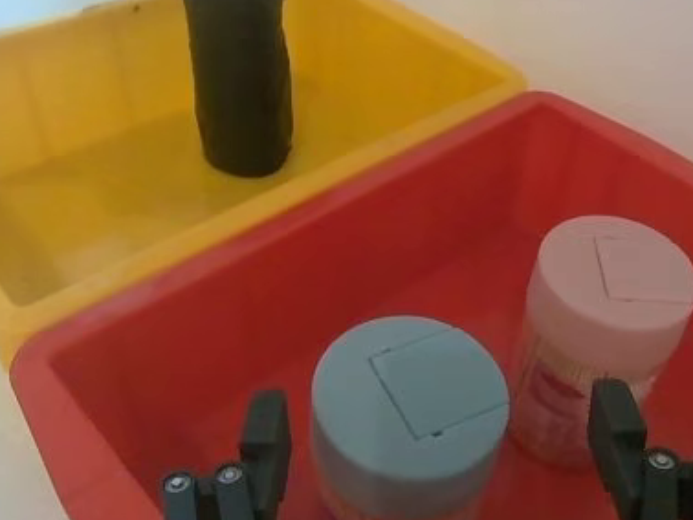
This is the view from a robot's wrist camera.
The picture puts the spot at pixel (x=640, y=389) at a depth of 8.8 in.
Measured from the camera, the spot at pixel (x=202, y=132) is 14.6 in away.
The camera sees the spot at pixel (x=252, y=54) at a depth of 12.8 in.
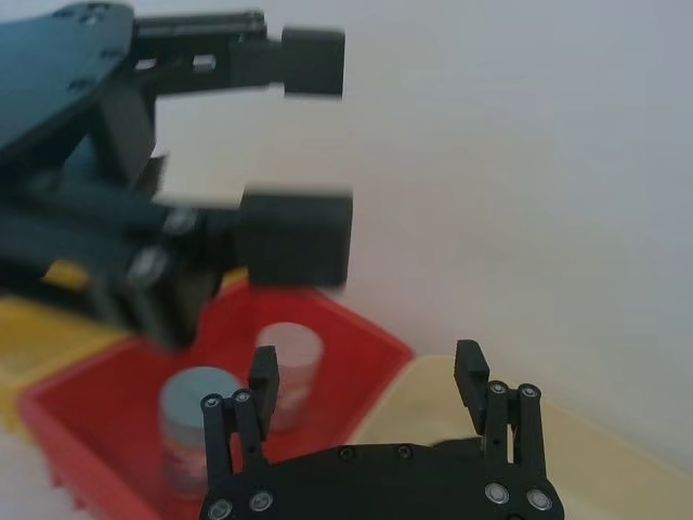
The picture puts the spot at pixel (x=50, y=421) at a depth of 9.8 in.
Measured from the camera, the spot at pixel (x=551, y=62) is 12.7 in away.
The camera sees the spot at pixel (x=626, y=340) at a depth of 14.2 in.
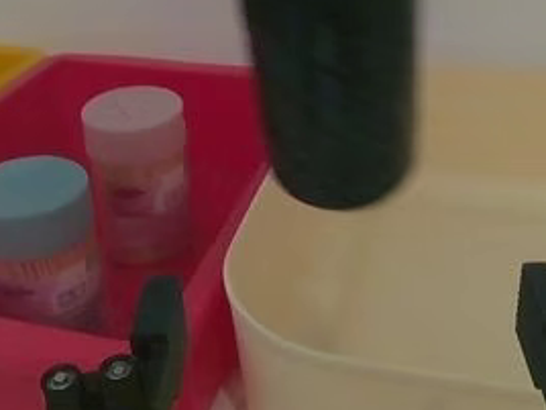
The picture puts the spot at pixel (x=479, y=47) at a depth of 19.4 in.
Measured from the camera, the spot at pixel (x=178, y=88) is 18.8 in away.
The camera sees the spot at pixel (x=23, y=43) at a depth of 22.9 in.
